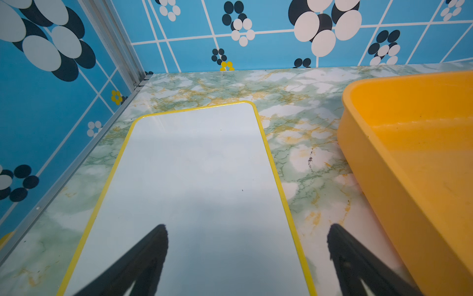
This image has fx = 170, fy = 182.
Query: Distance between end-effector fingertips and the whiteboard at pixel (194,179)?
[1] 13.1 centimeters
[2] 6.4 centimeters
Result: [1] 13.1 centimeters
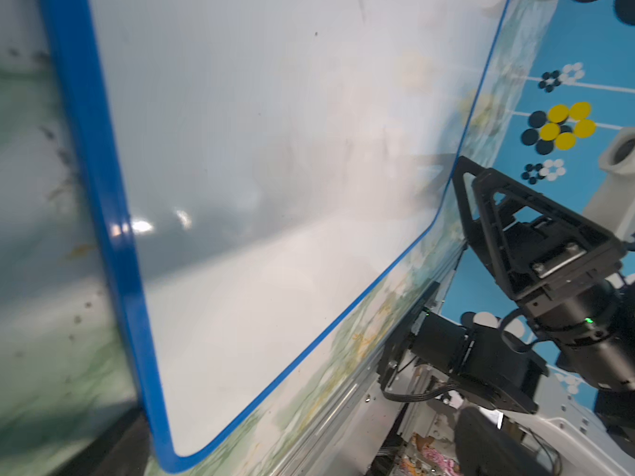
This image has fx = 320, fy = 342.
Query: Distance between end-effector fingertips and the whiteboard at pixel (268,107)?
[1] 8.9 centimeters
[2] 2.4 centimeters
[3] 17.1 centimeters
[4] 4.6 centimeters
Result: [1] 8.9 centimeters
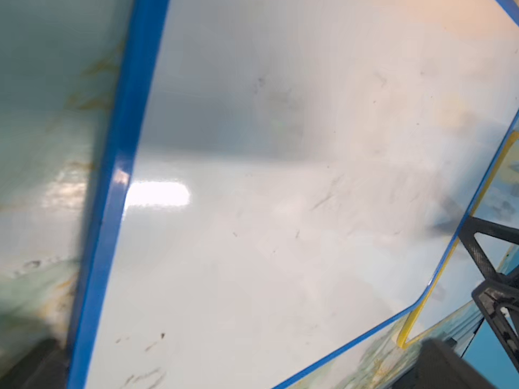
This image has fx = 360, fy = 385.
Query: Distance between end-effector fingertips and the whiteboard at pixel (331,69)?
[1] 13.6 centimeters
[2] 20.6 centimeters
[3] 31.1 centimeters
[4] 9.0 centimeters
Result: [4] 9.0 centimeters
